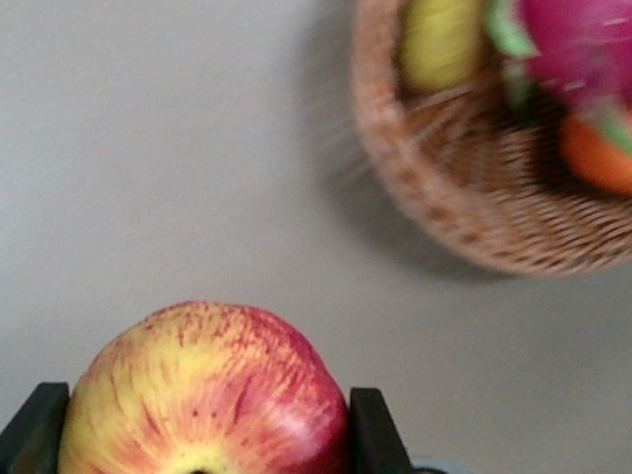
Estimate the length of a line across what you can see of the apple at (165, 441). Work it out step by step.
True size: about 6.3 cm
Edges: (61, 441), (348, 441)
Size in the image = 348 - 61 = 287 px
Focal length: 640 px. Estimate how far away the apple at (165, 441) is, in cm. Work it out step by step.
Distance from the camera = focal length * true size / size in the image = 640 * 6.3 / 287 = 14.0 cm
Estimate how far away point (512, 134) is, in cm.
39.6
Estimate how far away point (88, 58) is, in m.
0.390
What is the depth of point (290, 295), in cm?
42.0
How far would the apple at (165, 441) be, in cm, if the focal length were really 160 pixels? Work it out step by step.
Distance from the camera = focal length * true size / size in the image = 160 * 6.3 / 287 = 3.5 cm
